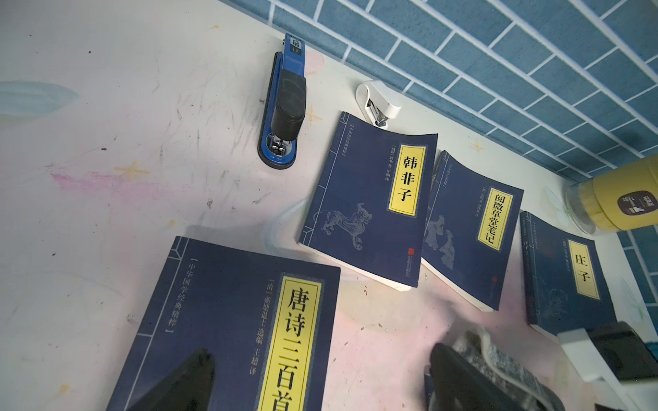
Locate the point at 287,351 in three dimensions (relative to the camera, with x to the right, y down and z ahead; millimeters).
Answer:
(-24, 88, 163)

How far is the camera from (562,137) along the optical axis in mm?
463

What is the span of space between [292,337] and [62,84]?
0.902ft

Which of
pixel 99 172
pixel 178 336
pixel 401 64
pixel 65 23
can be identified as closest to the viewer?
pixel 178 336

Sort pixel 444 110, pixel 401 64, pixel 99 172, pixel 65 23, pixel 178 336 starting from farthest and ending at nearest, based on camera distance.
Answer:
1. pixel 444 110
2. pixel 401 64
3. pixel 65 23
4. pixel 99 172
5. pixel 178 336

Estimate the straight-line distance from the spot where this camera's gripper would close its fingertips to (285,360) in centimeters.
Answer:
8.3

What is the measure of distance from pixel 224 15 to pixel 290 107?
18.9cm

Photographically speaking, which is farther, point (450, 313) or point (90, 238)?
point (450, 313)

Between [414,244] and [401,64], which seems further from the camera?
[401,64]

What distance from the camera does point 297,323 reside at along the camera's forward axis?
0.17m

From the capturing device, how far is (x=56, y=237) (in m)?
0.16

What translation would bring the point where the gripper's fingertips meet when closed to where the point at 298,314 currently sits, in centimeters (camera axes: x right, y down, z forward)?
(-1.7, 1.4, 7.2)

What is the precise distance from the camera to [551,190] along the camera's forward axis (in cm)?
47.2

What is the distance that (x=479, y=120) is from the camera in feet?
1.48

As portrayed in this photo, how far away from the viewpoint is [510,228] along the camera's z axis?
0.32 metres

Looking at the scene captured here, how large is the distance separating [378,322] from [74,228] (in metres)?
0.27

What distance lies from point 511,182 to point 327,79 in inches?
14.63

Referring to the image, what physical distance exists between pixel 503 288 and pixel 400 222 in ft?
0.67

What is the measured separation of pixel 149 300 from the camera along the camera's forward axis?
0.568 feet

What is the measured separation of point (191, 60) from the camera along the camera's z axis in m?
0.25

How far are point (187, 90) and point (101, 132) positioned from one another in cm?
8.4

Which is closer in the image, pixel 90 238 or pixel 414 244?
pixel 90 238

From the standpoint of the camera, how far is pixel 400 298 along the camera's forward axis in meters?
0.26

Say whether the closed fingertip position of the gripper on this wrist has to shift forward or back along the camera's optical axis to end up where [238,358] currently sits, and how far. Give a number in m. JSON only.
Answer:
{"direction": "forward", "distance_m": 0.067}

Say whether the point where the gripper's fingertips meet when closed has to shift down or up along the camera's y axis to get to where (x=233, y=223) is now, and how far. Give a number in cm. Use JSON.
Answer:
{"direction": "up", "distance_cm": 4.7}

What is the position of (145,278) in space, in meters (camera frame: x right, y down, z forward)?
(-0.134, 0.042, 0.176)

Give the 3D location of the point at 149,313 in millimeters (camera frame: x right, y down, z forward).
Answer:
(-117, 60, 156)
